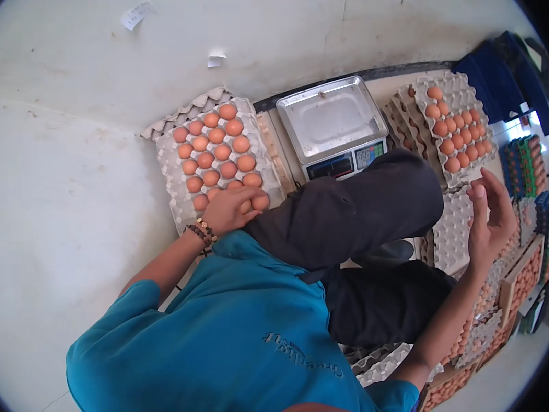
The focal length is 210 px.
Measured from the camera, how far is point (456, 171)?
0.387 metres

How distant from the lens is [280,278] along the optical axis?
341mm

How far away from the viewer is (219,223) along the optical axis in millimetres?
396

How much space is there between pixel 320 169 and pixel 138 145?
59.7 cm

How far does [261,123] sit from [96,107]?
1.480ft

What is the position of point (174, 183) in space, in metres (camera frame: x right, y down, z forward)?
(-0.272, -0.061, 0.530)

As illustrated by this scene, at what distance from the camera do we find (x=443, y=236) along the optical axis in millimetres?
577

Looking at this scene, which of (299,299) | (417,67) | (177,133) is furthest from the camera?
(417,67)

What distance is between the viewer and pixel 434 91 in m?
0.382

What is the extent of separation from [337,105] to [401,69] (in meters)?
0.404

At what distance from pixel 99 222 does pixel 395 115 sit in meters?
0.834

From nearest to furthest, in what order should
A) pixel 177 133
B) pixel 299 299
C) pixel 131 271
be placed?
pixel 299 299 < pixel 131 271 < pixel 177 133

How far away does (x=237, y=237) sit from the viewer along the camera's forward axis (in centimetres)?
40.5

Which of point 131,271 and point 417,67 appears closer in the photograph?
point 131,271

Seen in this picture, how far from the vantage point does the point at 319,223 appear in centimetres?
33.4

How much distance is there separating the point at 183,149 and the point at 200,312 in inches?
16.78

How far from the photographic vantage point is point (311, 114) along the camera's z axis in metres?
0.640

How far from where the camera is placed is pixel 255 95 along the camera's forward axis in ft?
2.026

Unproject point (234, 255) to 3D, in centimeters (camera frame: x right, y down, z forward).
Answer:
(-7.9, 9.9, 40.9)

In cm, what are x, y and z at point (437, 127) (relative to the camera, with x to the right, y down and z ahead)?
(41.7, -18.9, 38.6)

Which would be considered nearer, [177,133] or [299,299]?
[299,299]

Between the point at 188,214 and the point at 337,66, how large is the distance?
650 millimetres
